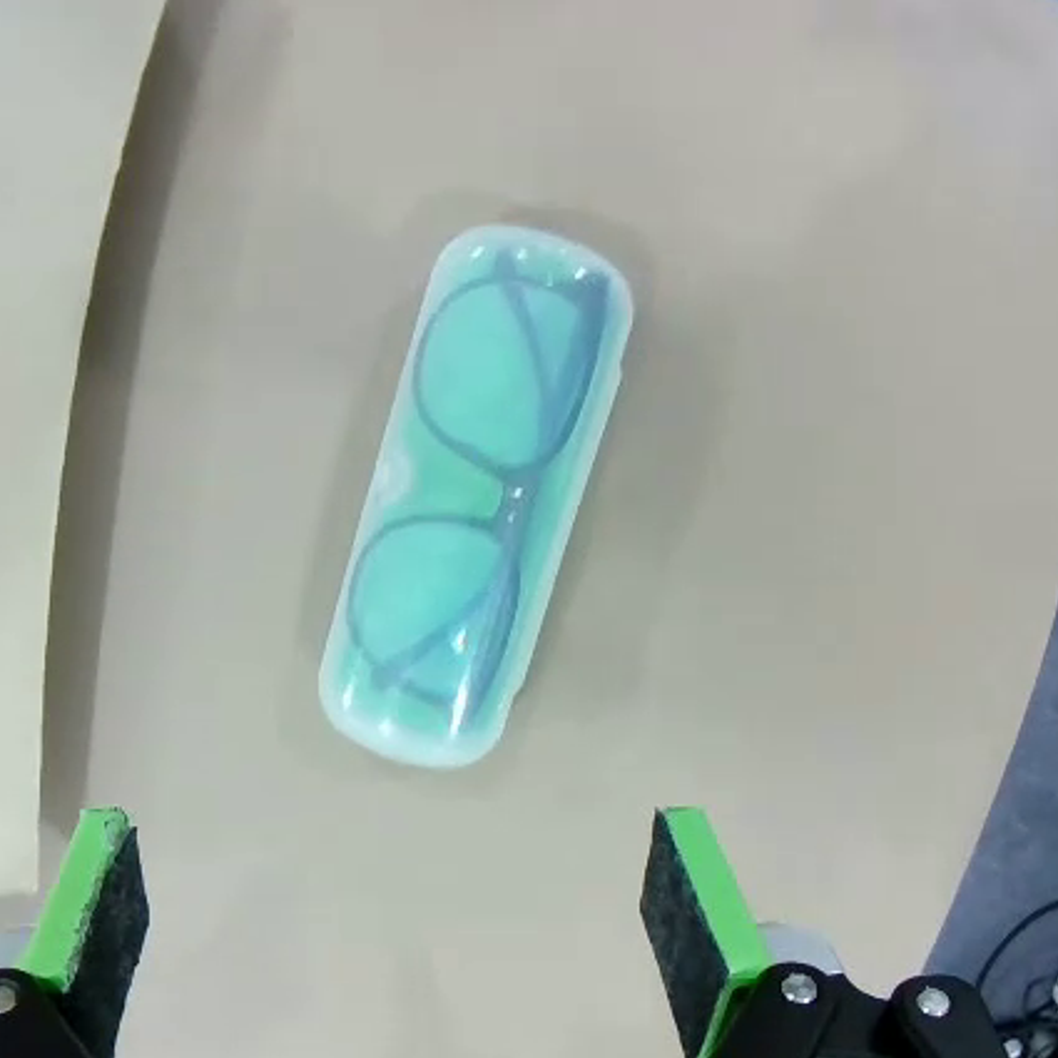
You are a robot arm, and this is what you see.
I'd like the real length of the mint green case at [474, 499], please. Roughly is fine. Tell me briefly.
=> close to 6 in
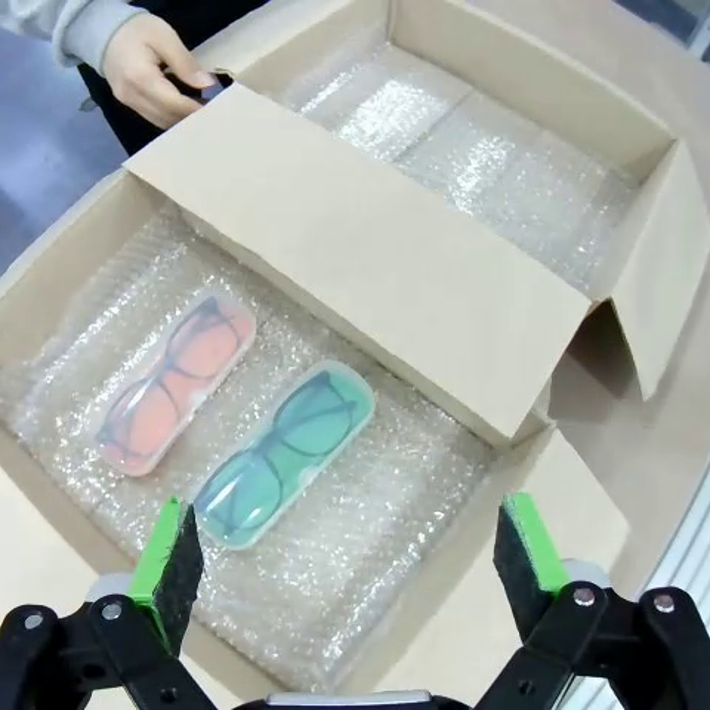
I'd like the real length of the pink case at [175, 382], please. Roughly is fine. Tell me briefly.
=> close to 7 in
